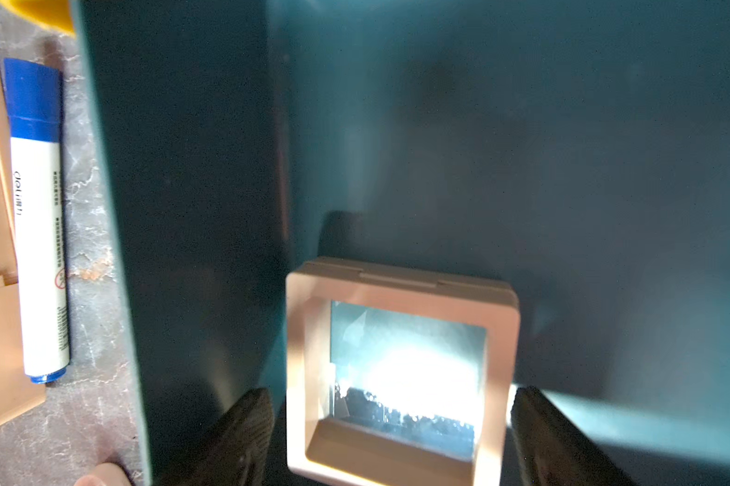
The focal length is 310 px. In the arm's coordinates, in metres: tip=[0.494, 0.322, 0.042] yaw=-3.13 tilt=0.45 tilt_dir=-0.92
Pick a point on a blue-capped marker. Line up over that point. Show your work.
Blue-capped marker: at (40, 217)
Going straight down, the gripper lands at: (404, 368)
Gap right in the picture ≈ -0.173 m
Gap up in the picture ≈ 0.050 m
Picture right, in the arm's axes = (cos(yaw), sin(yaw)) = (cos(-3.13), sin(-3.13)) = (-1.000, -0.012)
Picture up, in the arm's axes = (-sin(yaw), cos(yaw)) = (0.012, -1.000)
Move = gap right × picture right + gap up × picture up = -0.173 × (-1.000, -0.012) + 0.050 × (0.012, -1.000) = (0.174, -0.048) m
Goal = tip + move = (0.494, 0.322) + (0.174, -0.048) = (0.668, 0.274) m
Distance to move = √(0.174² + (-0.048)²) = 0.180 m
Lined up to begin with (within 0.02 m)? 0.180 ≥ 0.02, so no
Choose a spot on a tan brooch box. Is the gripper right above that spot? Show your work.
Tan brooch box: at (402, 285)
Going straight down, the gripper lands at: (404, 368)
Gap right in the picture ≈ 0.004 m
Gap up in the picture ≈ 0.036 m
Picture right, in the arm's axes = (cos(yaw), sin(yaw)) = (cos(-3.13), sin(-3.13)) = (-1.000, -0.012)
Picture up, in the arm's axes = (-sin(yaw), cos(yaw)) = (0.012, -1.000)
Move = gap right × picture right + gap up × picture up = 0.004 × (-1.000, -0.012) + 0.036 × (0.012, -1.000) = (-0.004, -0.036) m
Goal = tip + move = (0.494, 0.322) + (-0.004, -0.036) = (0.490, 0.286) m
Distance to move = √((-0.004)² + (-0.036)²) = 0.036 m
Lined up (within 0.02 m)? 0.036 ≥ 0.02, so no
